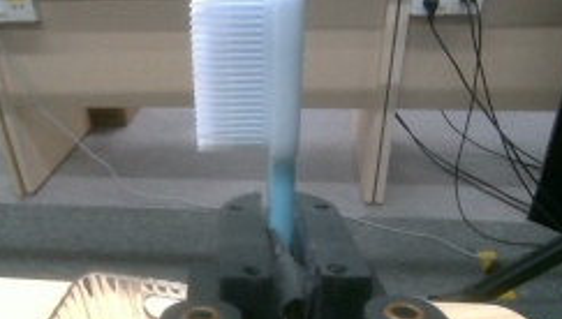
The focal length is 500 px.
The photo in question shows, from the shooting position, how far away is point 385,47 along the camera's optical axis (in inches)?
56.75

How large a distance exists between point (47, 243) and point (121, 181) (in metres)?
0.41

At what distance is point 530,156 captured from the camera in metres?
1.95

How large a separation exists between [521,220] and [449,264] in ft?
1.16

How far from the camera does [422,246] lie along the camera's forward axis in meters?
1.54

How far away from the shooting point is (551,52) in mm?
1436

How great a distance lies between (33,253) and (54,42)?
63.8cm

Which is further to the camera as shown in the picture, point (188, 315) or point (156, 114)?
point (156, 114)

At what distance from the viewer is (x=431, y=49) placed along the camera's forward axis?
1.44 m

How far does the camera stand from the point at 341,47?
1.46m

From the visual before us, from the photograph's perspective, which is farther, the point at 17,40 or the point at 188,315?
the point at 17,40

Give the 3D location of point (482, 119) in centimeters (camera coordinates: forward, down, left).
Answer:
(212.6, -15.6, -79.6)

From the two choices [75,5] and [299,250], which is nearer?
[299,250]

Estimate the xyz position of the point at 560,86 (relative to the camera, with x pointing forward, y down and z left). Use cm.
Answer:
(147.8, -19.4, -75.8)

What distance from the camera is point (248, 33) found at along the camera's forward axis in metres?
0.09

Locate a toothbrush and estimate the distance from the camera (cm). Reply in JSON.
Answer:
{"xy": [264, 63], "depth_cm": 8.9}

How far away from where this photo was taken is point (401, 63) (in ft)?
4.77

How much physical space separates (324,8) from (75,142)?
1197 mm
